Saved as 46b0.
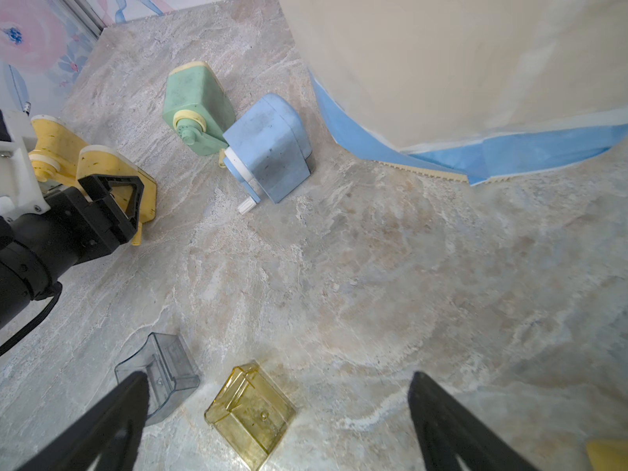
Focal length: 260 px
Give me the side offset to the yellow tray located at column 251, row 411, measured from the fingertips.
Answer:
The side offset from the fingertips to the yellow tray located at column 251, row 411 works out to 0.030 m left.
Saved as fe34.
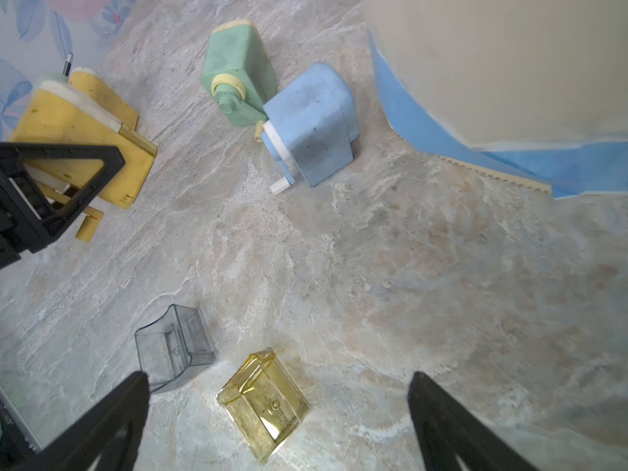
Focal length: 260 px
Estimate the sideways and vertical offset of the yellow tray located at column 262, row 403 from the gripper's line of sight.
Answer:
For the TCP to aim directly at the yellow tray located at column 262, row 403, the required in-plane correction is 0.019 m left and 0.140 m down.
